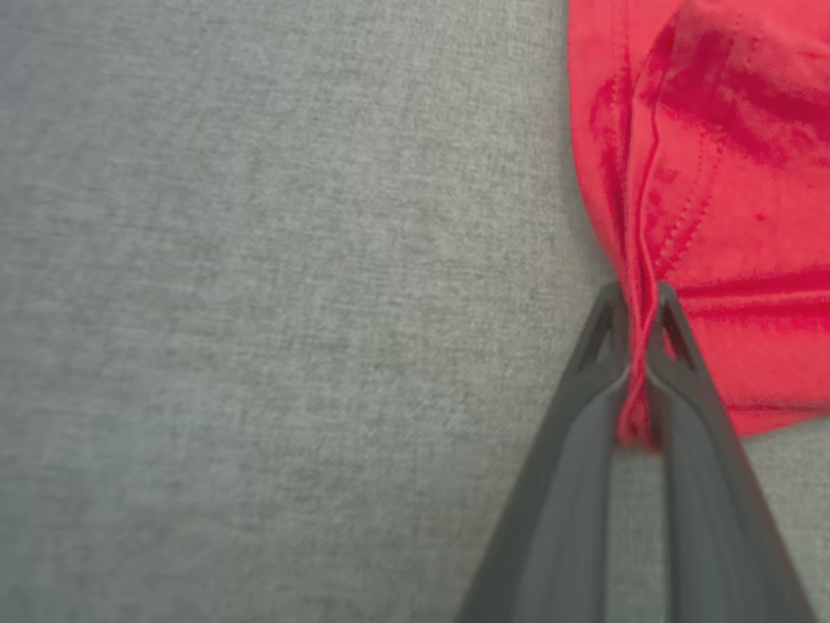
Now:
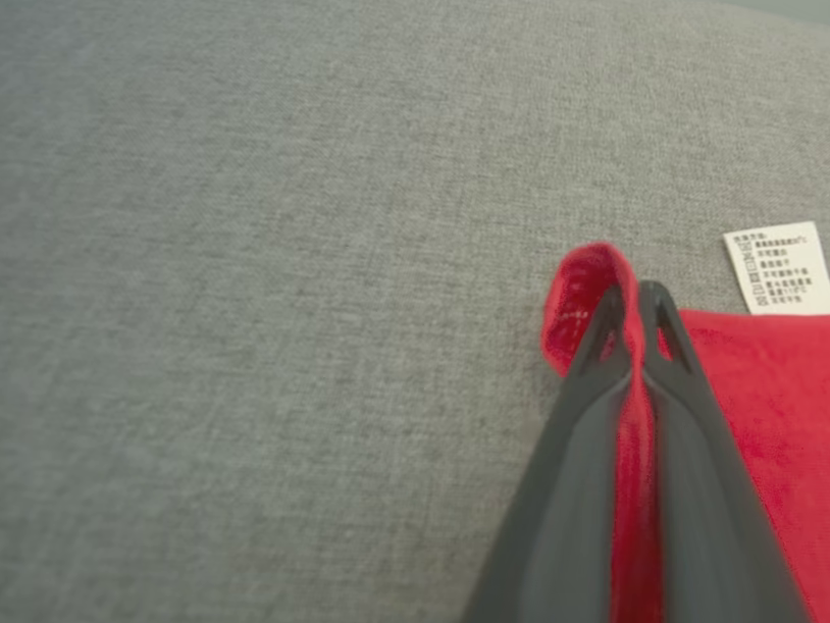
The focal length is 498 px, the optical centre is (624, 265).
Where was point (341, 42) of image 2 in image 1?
out of view
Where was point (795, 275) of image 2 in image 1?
out of view
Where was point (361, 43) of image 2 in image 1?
out of view
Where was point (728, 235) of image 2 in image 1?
out of view
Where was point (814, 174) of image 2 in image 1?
out of view
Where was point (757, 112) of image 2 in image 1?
out of view
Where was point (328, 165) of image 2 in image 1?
out of view
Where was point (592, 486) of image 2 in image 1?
on the gripper
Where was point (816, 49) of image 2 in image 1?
out of view
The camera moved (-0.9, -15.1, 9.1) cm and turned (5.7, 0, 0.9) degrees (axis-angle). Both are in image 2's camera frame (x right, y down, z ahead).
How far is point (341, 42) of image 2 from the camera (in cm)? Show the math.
Same point in image 1: out of view, so can't triangulate
Depth by eye ≈ 16.6 cm
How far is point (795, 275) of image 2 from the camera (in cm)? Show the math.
Same point in image 1: out of view, so can't triangulate
Depth by eye ≈ 13.5 cm
